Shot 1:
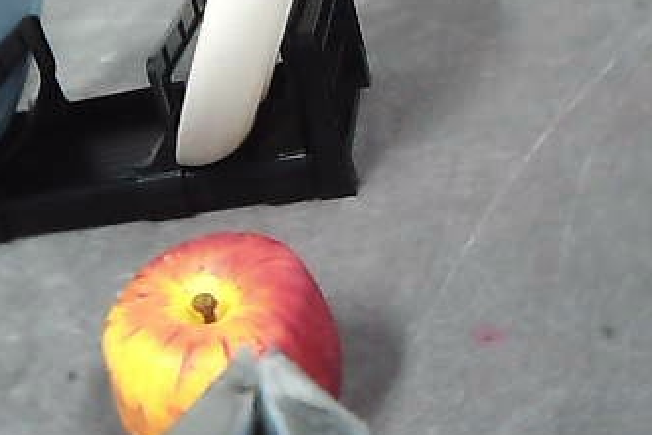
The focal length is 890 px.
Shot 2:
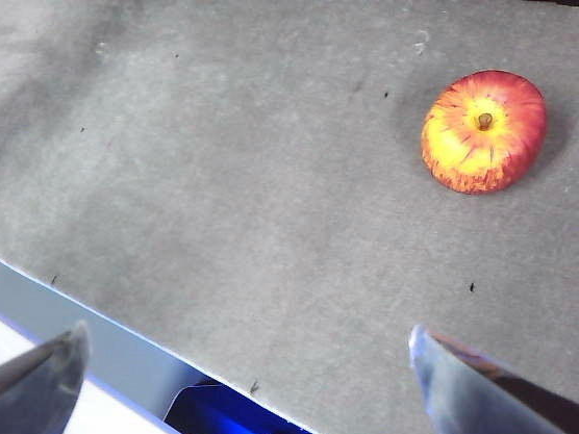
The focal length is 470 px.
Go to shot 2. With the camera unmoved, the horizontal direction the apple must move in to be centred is left.
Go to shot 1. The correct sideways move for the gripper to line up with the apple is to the left.
